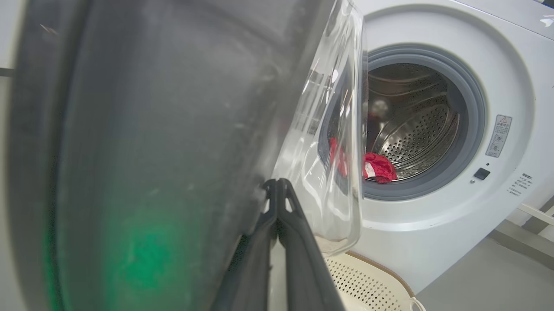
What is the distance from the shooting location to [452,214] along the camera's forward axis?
1.486ft

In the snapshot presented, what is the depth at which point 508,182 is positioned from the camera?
388 mm

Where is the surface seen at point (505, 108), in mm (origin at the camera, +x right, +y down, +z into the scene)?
(403, -102, 352)

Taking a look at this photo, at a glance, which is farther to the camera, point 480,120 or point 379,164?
point 379,164

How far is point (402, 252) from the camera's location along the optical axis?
521mm

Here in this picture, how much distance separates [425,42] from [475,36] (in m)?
0.07

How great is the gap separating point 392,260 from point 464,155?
1.000 feet

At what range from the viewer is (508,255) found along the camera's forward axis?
41.95 inches

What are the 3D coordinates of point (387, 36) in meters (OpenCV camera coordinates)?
(0.218, -0.257, 0.408)

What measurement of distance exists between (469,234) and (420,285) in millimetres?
190

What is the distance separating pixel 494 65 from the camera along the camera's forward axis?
13.14 inches

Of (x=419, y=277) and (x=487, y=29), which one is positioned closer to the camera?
(x=487, y=29)

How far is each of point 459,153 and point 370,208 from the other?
0.22m

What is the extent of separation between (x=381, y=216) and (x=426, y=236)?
10.2 centimetres

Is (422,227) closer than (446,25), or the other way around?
(446,25)

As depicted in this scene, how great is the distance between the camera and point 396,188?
1.665 feet

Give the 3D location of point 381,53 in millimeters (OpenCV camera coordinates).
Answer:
(210, -228, 420)

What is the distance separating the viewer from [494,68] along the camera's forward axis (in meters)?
0.34

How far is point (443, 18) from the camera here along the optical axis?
1.119 feet

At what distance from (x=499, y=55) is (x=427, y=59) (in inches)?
4.10

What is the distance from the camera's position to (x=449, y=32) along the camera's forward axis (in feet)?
1.14
